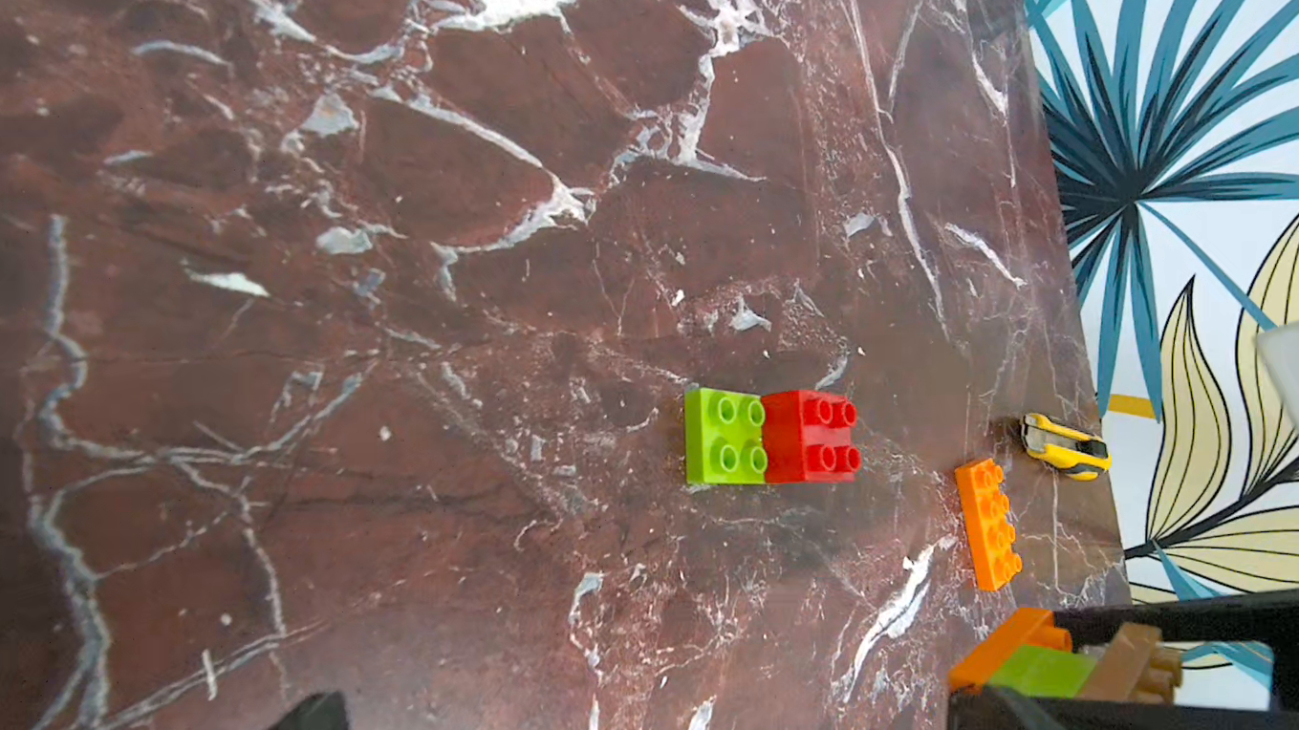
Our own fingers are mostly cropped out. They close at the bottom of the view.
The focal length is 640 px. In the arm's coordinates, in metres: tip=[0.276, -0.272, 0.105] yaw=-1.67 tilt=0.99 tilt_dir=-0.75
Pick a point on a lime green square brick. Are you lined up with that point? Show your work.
Lime green square brick: at (727, 457)
Where the gripper would land if lowered vertically: (406, 644)
Gap right in the image ≈ 0.105 m
Gap up in the image ≈ 0.051 m
Image right, in the arm's axes = (cos(yaw), sin(yaw)) = (cos(-1.67), sin(-1.67)) = (-0.099, -0.995)
Image up, in the arm's axes = (-sin(yaw), cos(yaw)) = (0.995, -0.099)
Move = gap right × image right + gap up × image up = 0.105 × (-0.099, -0.995) + 0.051 × (0.995, -0.099) = (0.040, -0.110) m
New position = tip + move = (0.276, -0.272) + (0.040, -0.110) = (0.316, -0.382) m
Length of the move = √(0.040² + (-0.110)²) = 0.117 m
Lined up (within 0.02 m)? 0.117 ≥ 0.02, so no
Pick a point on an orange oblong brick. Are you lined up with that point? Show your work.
Orange oblong brick: at (982, 477)
Where the gripper would land if lowered vertically: (406, 644)
Gap right in the image ≈ 0.313 m
Gap up in the image ≈ 0.055 m
Image right, in the arm's axes = (cos(yaw), sin(yaw)) = (cos(-1.67), sin(-1.67)) = (-0.099, -0.995)
Image up, in the arm's axes = (-sin(yaw), cos(yaw)) = (0.995, -0.099)
Move = gap right × image right + gap up × image up = 0.313 × (-0.099, -0.995) + 0.055 × (0.995, -0.099) = (0.024, -0.317) m
New position = tip + move = (0.276, -0.272) + (0.024, -0.317) = (0.300, -0.589) m
Length of the move = √(0.024² + (-0.317)²) = 0.318 m
Lined up (within 0.02 m)? 0.318 ≥ 0.02, so no
